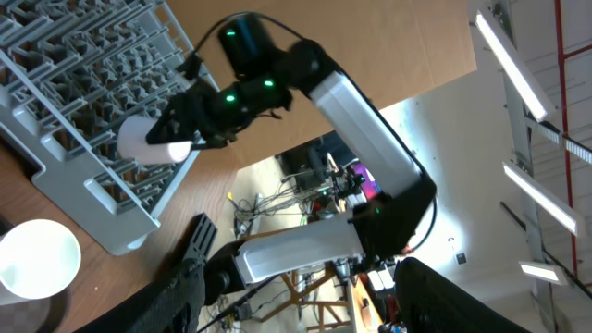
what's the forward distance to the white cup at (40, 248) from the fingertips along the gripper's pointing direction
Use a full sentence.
The forward distance from the fingertips along the gripper's axis to the white cup at (40, 248) is 15.9 centimeters.
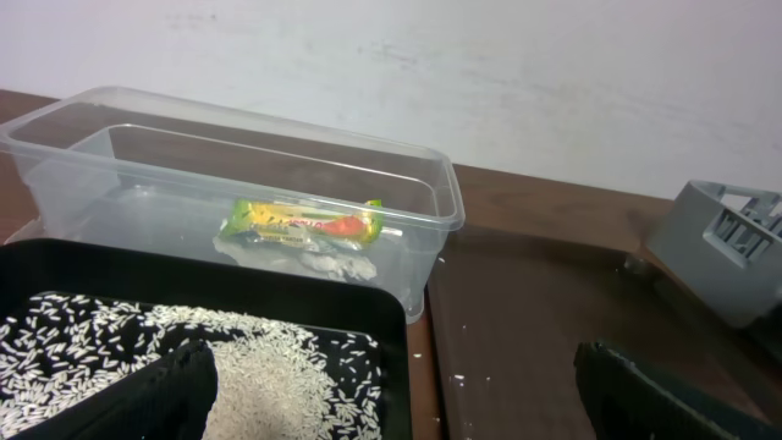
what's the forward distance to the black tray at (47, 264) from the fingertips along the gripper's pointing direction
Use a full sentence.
The forward distance from the fingertips along the gripper's axis to the black tray at (47, 264) is 15.8 centimeters.
